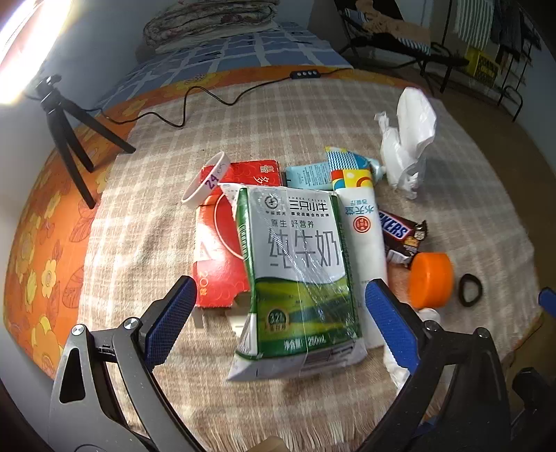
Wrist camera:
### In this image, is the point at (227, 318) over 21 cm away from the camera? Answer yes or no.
no

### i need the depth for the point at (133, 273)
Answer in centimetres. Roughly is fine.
about 17 cm

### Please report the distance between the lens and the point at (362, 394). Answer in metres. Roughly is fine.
about 0.12 m

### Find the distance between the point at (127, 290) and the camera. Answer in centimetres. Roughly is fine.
about 16 cm

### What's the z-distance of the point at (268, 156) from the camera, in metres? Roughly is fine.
about 0.24 m

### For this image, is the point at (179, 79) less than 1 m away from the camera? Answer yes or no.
yes

